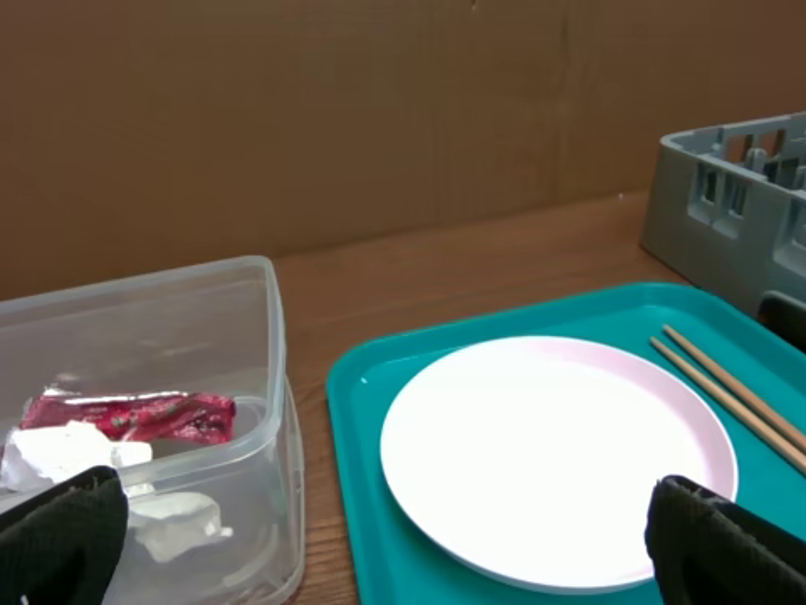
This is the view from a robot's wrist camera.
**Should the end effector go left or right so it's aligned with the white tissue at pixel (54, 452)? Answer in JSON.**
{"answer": "left"}

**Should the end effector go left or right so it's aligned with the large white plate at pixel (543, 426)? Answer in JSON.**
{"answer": "right"}

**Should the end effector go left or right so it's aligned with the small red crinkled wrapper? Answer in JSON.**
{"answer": "left"}

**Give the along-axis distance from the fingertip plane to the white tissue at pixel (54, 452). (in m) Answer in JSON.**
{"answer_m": 0.150}

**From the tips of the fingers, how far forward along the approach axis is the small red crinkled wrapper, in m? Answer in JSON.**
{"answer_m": 0.195}

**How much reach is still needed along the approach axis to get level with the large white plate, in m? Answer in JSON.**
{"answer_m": 0.195}

